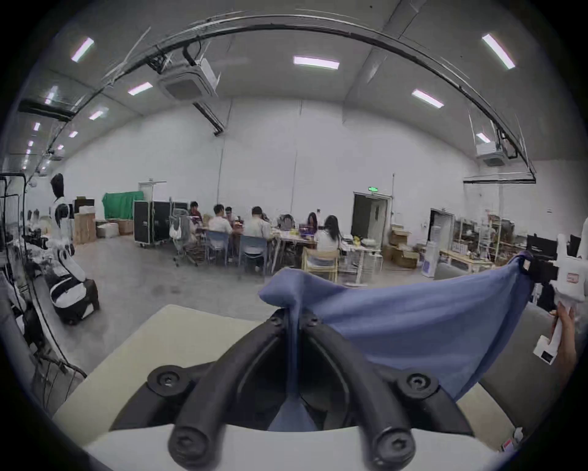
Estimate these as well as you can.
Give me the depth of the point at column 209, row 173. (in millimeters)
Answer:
around 5326 millimeters
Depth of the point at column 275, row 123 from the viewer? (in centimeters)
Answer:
around 514.5 centimeters
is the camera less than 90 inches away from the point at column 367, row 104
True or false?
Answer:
false
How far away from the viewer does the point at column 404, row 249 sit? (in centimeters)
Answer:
around 456.2 centimeters
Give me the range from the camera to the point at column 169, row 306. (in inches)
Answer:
around 40.4 inches
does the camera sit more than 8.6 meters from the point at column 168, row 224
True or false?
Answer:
false
